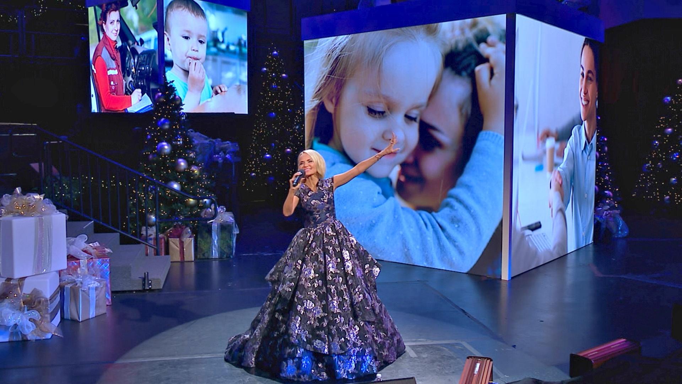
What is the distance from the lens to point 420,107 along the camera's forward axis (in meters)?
7.83

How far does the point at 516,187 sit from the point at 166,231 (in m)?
4.64

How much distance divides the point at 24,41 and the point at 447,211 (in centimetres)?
754

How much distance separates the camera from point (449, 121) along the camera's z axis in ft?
25.0

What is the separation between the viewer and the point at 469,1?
7.25 metres

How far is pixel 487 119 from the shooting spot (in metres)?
7.28

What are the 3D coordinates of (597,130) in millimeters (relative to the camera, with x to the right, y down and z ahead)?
(4893, -1167, 11922)

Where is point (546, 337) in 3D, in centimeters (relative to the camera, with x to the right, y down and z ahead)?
(169, 120, 516)

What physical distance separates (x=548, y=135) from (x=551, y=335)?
3492 mm

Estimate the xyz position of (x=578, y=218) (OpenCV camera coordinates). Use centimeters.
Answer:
(350, 39, 923)

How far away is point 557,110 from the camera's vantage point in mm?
8234

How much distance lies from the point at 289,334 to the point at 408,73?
4.67 meters

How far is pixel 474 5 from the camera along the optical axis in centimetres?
721

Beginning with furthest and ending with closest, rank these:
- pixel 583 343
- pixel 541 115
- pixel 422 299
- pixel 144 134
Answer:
pixel 144 134 > pixel 541 115 > pixel 422 299 > pixel 583 343

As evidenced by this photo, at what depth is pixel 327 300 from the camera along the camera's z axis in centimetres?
418

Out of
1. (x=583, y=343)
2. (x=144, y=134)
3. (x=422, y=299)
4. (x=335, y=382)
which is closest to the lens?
(x=335, y=382)

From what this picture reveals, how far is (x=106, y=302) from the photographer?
6051mm

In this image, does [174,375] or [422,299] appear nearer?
[174,375]

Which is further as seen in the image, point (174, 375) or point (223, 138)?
point (223, 138)

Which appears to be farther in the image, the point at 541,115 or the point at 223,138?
the point at 223,138

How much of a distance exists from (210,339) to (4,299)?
1.73 meters

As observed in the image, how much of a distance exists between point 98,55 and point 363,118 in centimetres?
519

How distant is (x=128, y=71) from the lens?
10.7 metres
